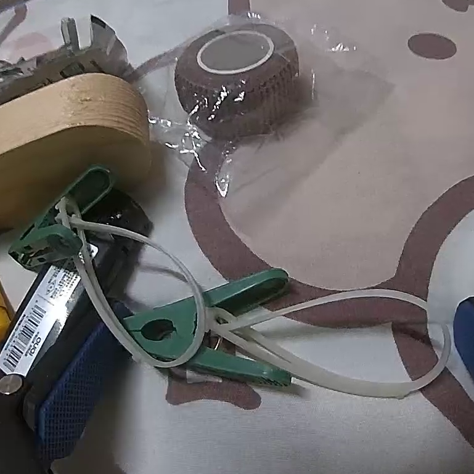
From the camera, how far is the wooden block? Measure in m.
Answer: Roughly 0.093 metres.
the brown tape roll near (237, 73) how wide
Measure in m.
Answer: Somewhere near 0.045 metres.
Is the brown tape roll near (237, 73) farther from the camera than the green clip near (166, 332), or is it the other way around?
Answer: My answer is the brown tape roll.
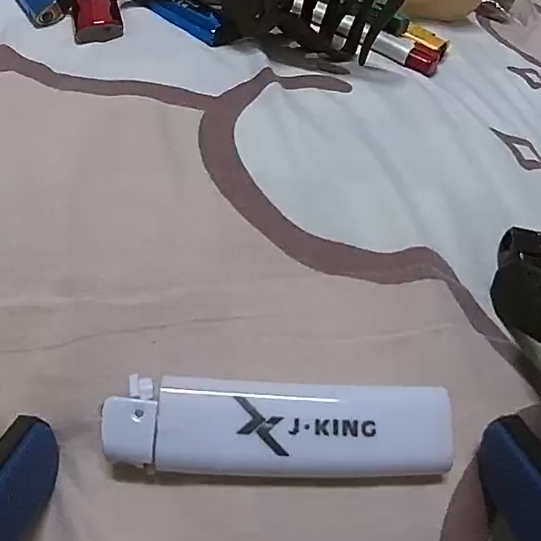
From the camera, how far is the patterned bedsheet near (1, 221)? Measure in m.
Answer: Roughly 0.132 metres.
the white lighter how wide
Measure in m.
Answer: Somewhere near 0.020 metres.
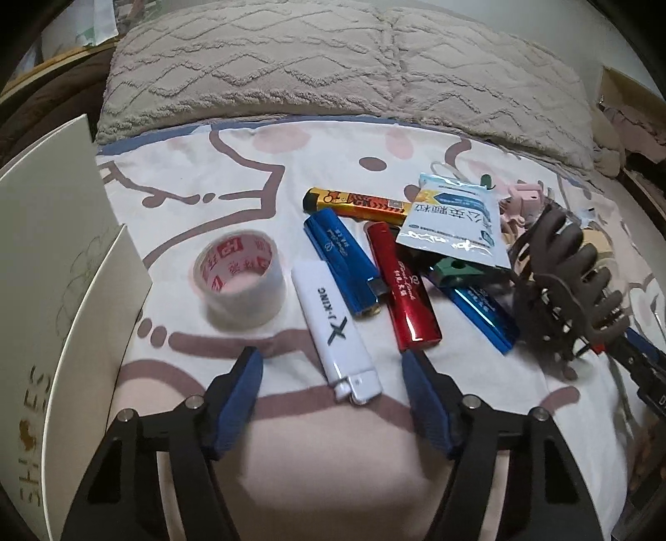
From the camera, how far is the tape roll? Measure in m.
Answer: Roughly 0.142 metres.
the white J-KING lighter how wide
Measure in m.
Answer: Somewhere near 0.020 metres.
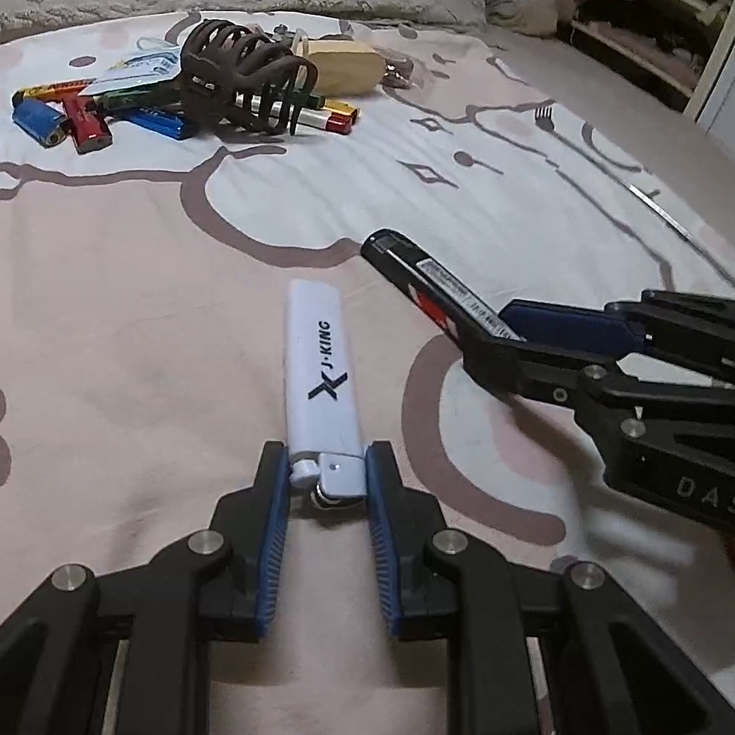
From the camera, how far is the white lighter? Measure in m.
Answer: Roughly 0.117 metres.
